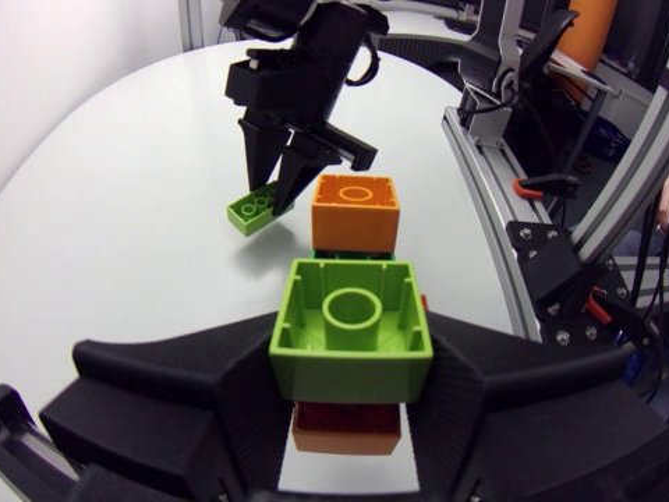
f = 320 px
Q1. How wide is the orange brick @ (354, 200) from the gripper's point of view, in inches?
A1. Roughly 1.2 in

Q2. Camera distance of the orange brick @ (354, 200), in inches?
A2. Roughly 4.8 in

